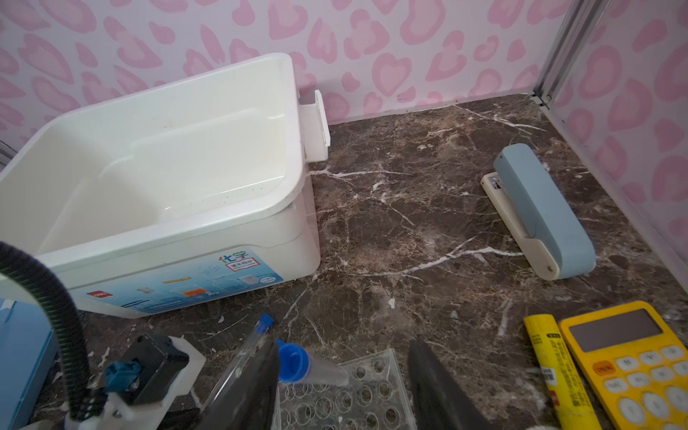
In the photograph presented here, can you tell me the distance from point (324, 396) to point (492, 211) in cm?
29.6

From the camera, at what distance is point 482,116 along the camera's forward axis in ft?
1.41

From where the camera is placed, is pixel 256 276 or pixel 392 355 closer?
pixel 392 355

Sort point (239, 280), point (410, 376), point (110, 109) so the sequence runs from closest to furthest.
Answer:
point (410, 376)
point (239, 280)
point (110, 109)

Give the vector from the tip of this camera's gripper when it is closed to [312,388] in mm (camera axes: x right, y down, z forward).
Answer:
(-29, 116, 155)

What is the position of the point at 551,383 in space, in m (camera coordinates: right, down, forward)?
(0.183, 0.137, 0.210)

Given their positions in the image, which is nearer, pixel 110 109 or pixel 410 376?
pixel 410 376

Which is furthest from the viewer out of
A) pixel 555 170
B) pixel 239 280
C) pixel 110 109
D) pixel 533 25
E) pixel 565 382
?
pixel 533 25

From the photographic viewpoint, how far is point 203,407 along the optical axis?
10.20 inches

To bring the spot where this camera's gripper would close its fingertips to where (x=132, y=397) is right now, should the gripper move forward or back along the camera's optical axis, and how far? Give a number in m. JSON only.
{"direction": "forward", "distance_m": 0.057}

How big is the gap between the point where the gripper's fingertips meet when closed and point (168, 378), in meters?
0.15

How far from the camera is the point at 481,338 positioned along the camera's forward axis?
0.25m

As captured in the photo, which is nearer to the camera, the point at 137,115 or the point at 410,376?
the point at 410,376

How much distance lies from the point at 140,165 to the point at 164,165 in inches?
1.29

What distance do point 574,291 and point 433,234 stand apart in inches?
6.02

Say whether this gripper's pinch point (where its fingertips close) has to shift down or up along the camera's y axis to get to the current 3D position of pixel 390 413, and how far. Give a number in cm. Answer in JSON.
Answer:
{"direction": "down", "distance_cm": 12.4}

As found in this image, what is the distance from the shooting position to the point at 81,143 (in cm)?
32.4

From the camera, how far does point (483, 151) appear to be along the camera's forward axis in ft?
1.27

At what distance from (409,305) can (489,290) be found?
0.09 m

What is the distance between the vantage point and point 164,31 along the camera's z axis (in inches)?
15.79

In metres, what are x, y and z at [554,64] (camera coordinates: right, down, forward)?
(0.377, -0.251, 0.427)

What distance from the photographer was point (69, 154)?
31.2 cm

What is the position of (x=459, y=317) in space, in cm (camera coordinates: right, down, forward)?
(13.0, 10.5, 26.5)

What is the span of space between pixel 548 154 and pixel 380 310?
1.106ft

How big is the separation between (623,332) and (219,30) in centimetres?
63.1

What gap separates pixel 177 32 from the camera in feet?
1.32

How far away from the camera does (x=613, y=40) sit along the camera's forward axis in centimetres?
35.7
